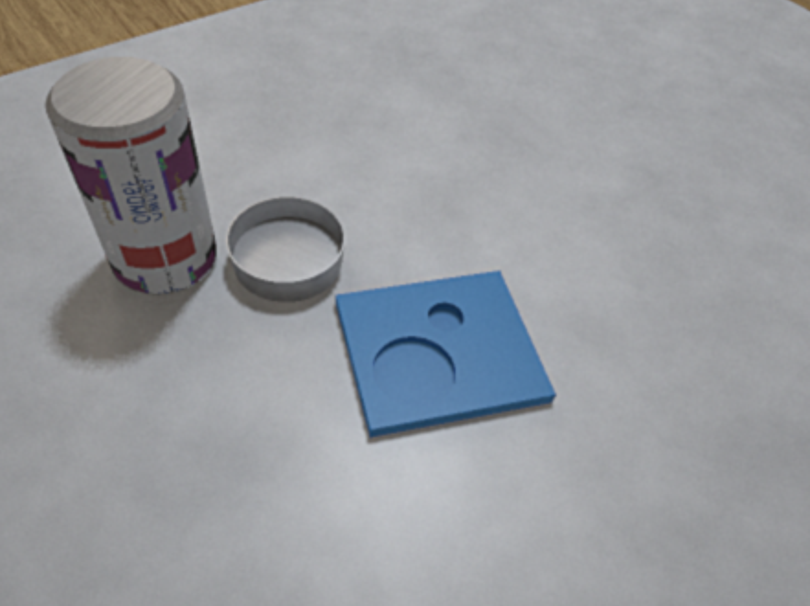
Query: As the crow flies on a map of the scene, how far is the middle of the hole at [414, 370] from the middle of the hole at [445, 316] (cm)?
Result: Approximately 4.4 cm
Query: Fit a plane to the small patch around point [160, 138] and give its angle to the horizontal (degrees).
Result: Approximately 90 degrees
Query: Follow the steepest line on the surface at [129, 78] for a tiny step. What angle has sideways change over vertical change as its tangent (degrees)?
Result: Approximately 90 degrees
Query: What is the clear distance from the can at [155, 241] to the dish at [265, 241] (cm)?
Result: Approximately 0.8 cm
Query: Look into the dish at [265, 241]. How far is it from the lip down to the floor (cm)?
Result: Approximately 1.6 cm
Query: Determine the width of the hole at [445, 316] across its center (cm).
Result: Approximately 2.2 cm
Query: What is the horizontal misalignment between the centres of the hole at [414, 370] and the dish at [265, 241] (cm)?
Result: Approximately 11.8 cm
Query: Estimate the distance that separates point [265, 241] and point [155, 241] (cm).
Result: Approximately 8.2 cm
